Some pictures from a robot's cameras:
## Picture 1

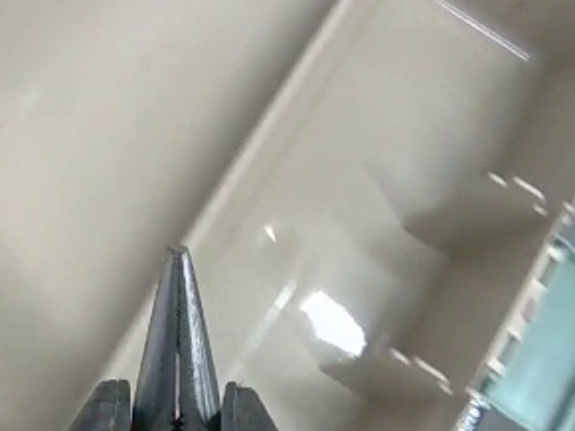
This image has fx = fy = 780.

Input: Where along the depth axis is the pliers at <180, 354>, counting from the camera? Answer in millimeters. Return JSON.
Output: {"answer_mm": 126}
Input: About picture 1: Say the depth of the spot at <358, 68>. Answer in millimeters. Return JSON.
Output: {"answer_mm": 499}
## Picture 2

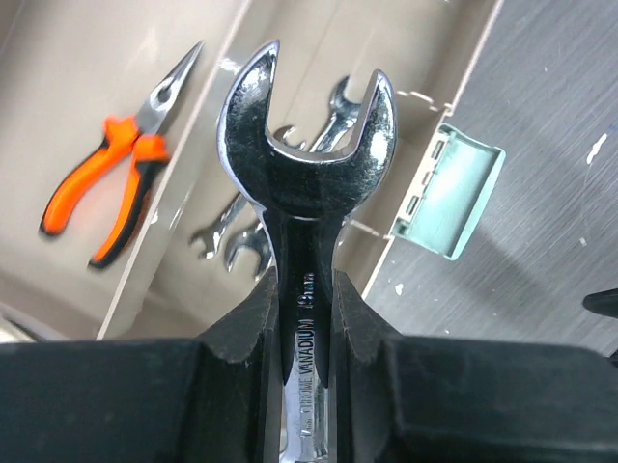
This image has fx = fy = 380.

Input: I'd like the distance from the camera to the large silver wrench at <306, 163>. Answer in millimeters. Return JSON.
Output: {"answer_mm": 102}
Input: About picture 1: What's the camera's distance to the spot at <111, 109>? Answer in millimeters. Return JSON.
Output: {"answer_mm": 333}
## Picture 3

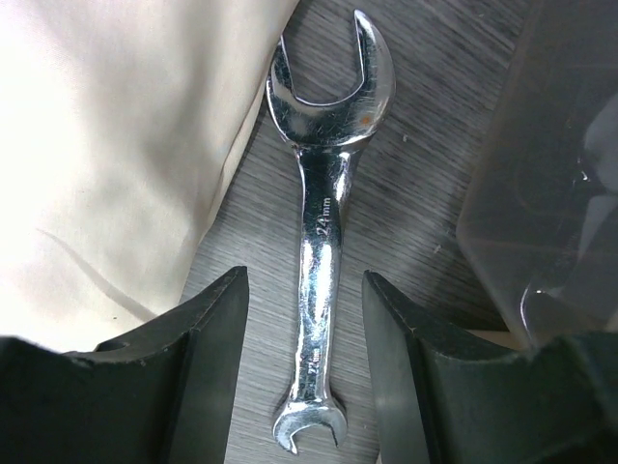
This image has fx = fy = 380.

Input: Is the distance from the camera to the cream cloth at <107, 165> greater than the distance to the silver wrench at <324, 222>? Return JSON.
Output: {"answer": false}
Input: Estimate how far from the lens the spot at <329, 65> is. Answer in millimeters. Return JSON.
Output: {"answer_mm": 138}
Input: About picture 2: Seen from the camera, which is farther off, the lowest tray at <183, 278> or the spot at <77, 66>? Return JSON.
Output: {"answer": "lowest tray at <183, 278>"}
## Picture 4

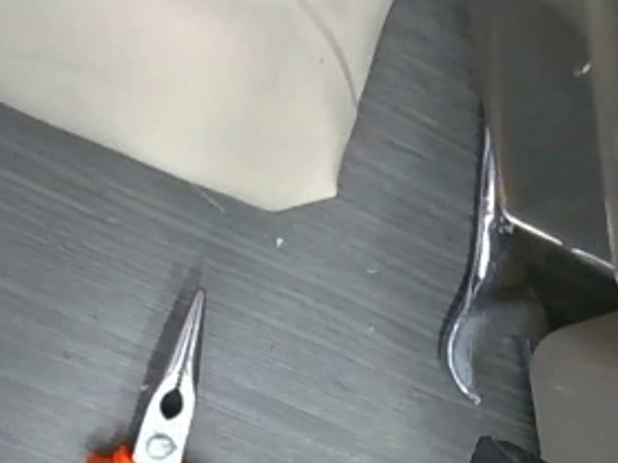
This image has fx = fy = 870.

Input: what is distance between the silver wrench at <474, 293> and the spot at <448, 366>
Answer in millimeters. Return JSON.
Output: {"answer_mm": 30}
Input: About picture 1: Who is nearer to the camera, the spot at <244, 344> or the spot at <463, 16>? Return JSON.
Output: {"answer": "spot at <244, 344>"}
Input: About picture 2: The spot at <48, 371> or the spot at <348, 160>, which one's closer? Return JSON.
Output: {"answer": "spot at <48, 371>"}
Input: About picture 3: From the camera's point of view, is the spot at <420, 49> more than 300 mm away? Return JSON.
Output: {"answer": false}
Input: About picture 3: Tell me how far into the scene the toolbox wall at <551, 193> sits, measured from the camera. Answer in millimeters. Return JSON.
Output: {"answer_mm": 167}
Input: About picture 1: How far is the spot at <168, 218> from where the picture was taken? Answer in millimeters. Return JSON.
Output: {"answer_mm": 318}
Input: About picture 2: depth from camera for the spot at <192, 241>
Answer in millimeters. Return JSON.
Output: {"answer_mm": 379}
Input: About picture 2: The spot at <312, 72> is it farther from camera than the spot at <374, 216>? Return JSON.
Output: {"answer": true}
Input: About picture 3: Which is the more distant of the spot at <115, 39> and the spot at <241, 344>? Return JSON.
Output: {"answer": "spot at <241, 344>"}
